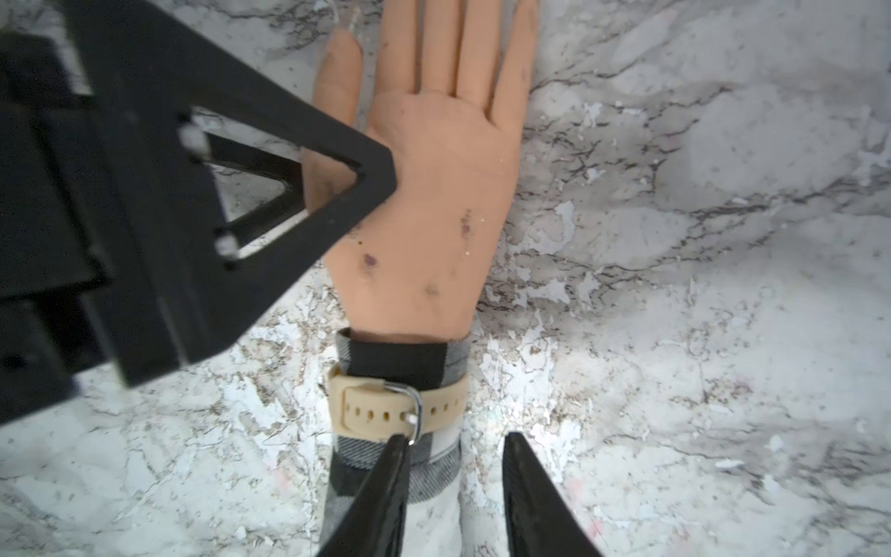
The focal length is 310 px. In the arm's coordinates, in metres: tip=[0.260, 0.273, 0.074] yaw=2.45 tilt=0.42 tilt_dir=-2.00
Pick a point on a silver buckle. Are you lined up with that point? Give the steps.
Silver buckle: at (416, 418)
Spot straight below the gripper: (456, 414)
Gap right in the picture ≈ -0.014 m
Gap up in the picture ≈ 0.003 m
Picture right, in the arm's axes = (cos(yaw), sin(yaw)) = (cos(2.45), sin(2.45)) = (-0.770, 0.638)
Picture up, in the arm's axes = (-sin(yaw), cos(yaw)) = (-0.638, -0.770)
Move = gap right × picture right + gap up × picture up = -0.014 × (-0.770, 0.638) + 0.003 × (-0.638, -0.770) = (0.009, -0.011) m
Target = tip + move = (0.260, 0.273) + (0.009, -0.011) = (0.269, 0.262) m
Distance to move = √(0.009² + (-0.011)²) = 0.014 m
Lined up (within 0.02 m)? 0.014 < 0.02, so yes
